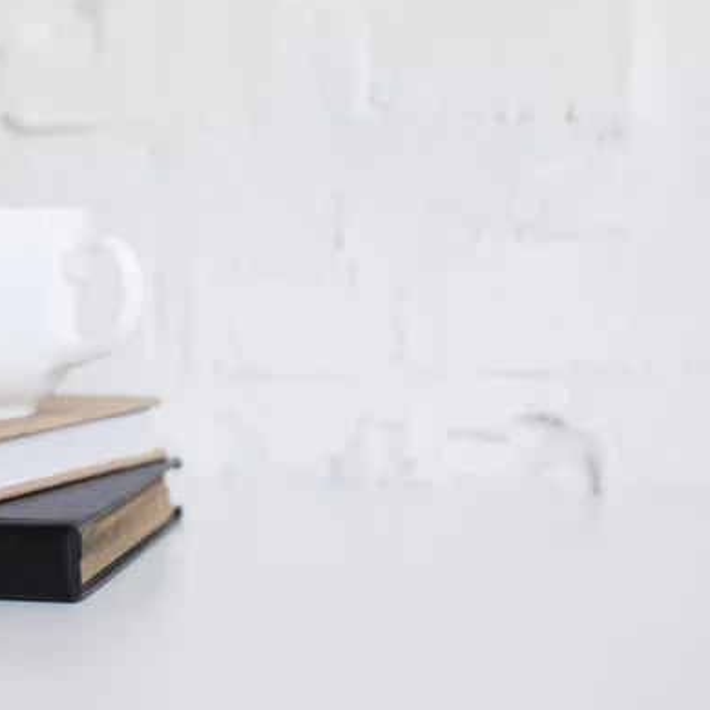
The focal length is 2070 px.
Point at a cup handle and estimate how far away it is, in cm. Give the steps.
Pixel: (128, 298)
Edges: (92, 360), (117, 238)
Size in pixels = √((117 − 92)² + (360 − 238)²) = 125 px
Physical size ≈ 4.5 cm
Depth = focal length × physical size / size in pixels = 2070 × 4.5 / 125 = 74.5 cm
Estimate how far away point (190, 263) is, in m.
0.911
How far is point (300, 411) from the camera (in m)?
0.905
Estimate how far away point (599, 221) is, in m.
0.871
